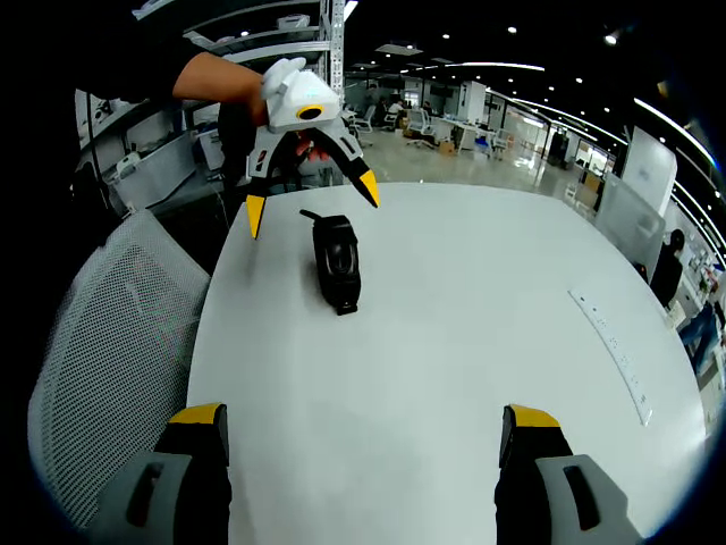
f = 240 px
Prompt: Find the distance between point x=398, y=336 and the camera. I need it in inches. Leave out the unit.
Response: 9.9

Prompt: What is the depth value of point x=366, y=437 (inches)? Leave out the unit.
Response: 7.0

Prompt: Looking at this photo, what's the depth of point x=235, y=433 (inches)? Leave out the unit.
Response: 6.6

